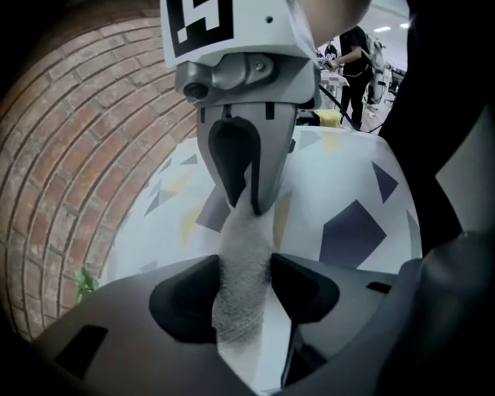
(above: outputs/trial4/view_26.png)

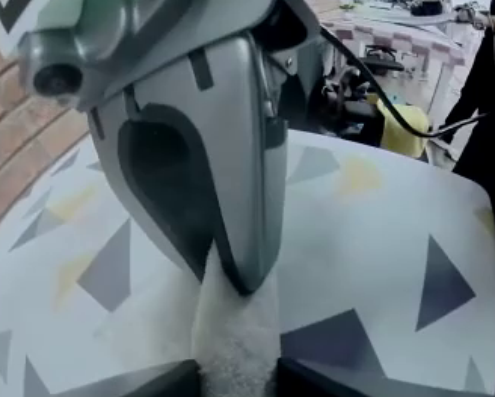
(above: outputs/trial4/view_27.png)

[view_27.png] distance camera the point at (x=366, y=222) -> 17.1 centimeters
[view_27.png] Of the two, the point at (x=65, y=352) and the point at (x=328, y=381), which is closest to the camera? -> the point at (x=328, y=381)
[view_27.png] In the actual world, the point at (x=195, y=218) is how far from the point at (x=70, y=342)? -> 14.8 centimeters
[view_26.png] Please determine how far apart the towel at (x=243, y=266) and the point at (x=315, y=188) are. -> 13.0 centimeters
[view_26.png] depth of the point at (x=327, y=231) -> 11.1 centimeters
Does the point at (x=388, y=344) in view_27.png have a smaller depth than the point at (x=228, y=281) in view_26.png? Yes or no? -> no
